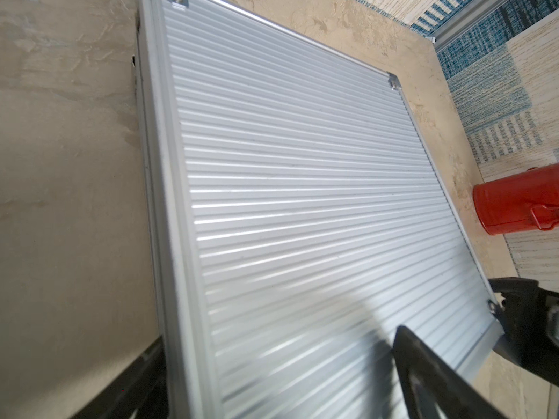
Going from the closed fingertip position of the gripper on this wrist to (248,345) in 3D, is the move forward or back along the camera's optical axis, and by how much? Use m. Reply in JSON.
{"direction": "back", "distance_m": 0.027}

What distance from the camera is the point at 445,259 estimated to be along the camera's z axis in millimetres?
141

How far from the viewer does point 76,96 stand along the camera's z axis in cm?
13.2

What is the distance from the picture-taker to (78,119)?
5.13 inches

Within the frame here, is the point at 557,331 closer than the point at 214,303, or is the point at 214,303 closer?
the point at 214,303

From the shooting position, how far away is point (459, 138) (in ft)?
1.390

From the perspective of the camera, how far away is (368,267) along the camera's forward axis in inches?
4.07

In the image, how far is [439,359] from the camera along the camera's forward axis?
0.238 feet

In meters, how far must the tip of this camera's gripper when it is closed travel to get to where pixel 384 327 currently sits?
0.039

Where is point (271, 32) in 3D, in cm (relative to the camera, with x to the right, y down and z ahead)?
(-0.4, -9.5, 13.3)

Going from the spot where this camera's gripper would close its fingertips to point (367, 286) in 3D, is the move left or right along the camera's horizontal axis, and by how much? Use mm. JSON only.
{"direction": "right", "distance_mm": 33}

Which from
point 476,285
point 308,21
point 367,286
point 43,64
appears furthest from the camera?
point 308,21

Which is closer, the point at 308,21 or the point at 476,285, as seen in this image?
the point at 476,285

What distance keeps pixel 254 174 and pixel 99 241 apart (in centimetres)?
9.1

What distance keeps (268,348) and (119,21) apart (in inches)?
7.85

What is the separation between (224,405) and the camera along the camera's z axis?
0.203ft

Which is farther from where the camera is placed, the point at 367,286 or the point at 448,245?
the point at 448,245

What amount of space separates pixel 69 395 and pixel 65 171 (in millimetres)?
96

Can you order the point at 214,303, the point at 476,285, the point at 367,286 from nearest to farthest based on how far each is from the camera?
1. the point at 214,303
2. the point at 367,286
3. the point at 476,285

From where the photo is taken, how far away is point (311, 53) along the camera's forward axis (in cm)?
14.6

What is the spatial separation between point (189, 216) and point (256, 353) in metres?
0.043

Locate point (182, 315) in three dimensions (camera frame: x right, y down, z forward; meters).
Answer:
(-0.025, 0.026, 0.063)

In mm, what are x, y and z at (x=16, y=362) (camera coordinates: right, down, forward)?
(-106, 58, 101)

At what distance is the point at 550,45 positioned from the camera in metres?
0.381

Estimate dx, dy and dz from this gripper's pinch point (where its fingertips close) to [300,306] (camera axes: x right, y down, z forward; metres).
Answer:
(0.002, -0.017, -0.015)

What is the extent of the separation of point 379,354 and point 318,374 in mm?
30

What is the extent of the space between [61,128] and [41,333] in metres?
0.092
